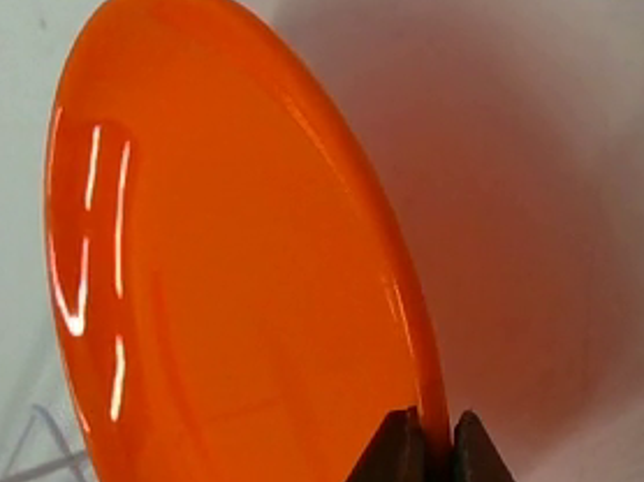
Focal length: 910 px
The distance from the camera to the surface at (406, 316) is 0.132 meters.
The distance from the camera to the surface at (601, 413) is 0.175 meters.
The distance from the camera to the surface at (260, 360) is 0.209 meters.
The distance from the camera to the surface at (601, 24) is 0.154 meters.
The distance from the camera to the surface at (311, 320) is 0.192 meters.
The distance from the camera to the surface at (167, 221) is 0.220 meters.
